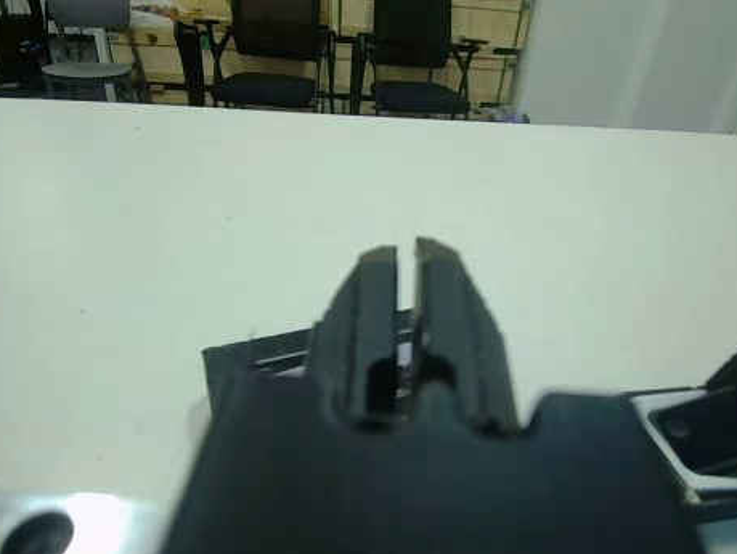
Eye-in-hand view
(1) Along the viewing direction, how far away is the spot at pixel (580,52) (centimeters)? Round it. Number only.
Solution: 254
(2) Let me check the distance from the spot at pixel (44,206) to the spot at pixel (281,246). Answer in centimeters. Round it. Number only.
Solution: 19
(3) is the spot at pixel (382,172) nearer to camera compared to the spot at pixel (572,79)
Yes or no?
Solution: Yes.
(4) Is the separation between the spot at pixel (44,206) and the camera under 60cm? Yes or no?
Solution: Yes.
